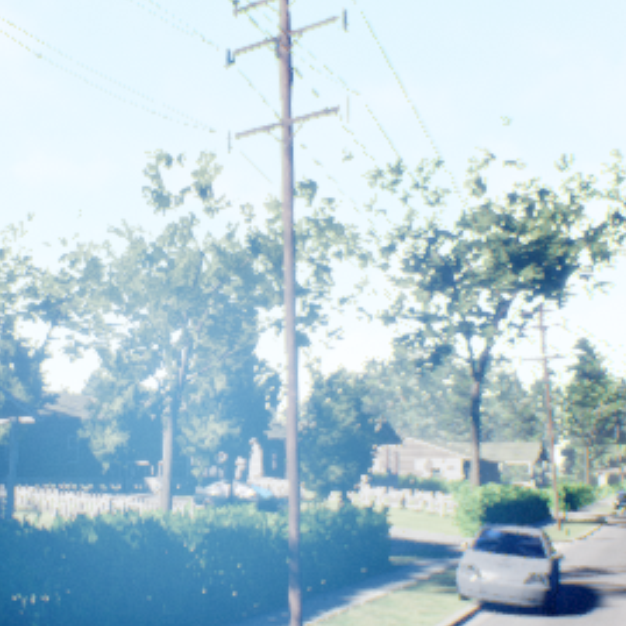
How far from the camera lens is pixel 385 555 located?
23195mm

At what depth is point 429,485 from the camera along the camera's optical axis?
3082 inches

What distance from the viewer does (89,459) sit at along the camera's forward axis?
43.1 m

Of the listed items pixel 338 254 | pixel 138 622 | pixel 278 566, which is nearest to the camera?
pixel 138 622

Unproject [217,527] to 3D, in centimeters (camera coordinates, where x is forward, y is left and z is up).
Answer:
(1401, 192, -413)

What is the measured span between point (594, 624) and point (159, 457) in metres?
37.8

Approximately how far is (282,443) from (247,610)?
49497 mm

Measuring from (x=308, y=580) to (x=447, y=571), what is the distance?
6318mm

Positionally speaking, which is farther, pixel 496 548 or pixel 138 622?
pixel 496 548

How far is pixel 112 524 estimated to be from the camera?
1128 cm

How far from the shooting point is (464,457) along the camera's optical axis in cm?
7974

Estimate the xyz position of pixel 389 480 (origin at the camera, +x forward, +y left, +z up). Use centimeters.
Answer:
(7349, -641, -1624)

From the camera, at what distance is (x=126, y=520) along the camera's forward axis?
12.1 meters

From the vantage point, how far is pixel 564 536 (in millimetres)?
37797

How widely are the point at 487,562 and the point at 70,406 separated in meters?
32.4

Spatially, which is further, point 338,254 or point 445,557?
point 445,557

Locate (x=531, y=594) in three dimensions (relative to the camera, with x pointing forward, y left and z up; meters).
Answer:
(16.64, -4.29, -5.92)

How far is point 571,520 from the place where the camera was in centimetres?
5189

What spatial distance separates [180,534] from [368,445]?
1360cm

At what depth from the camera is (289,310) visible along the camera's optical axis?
42.1ft

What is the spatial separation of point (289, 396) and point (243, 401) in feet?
50.8

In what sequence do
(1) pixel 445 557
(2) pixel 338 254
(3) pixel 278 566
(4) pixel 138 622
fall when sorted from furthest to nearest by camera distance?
1. (1) pixel 445 557
2. (2) pixel 338 254
3. (3) pixel 278 566
4. (4) pixel 138 622
